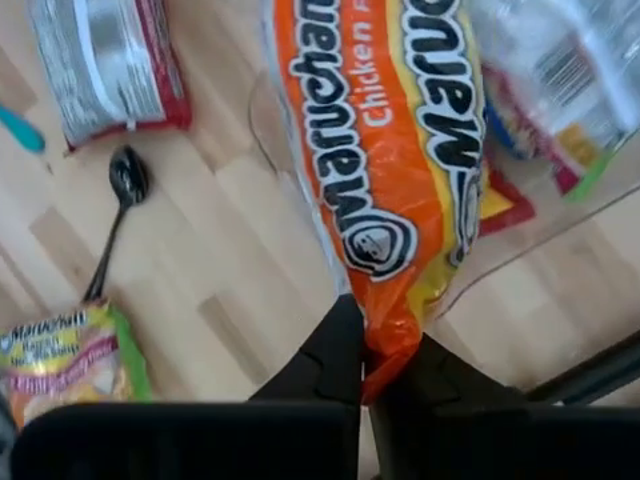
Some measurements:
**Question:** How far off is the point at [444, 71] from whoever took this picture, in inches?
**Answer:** 3.4 in

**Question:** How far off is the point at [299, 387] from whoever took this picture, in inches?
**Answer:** 2.4 in

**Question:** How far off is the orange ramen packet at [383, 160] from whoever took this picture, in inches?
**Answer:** 3.2 in

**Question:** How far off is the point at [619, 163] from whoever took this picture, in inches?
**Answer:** 12.3 in

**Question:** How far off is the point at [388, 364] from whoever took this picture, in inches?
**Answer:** 2.9 in

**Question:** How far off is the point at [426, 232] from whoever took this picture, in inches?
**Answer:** 3.1 in

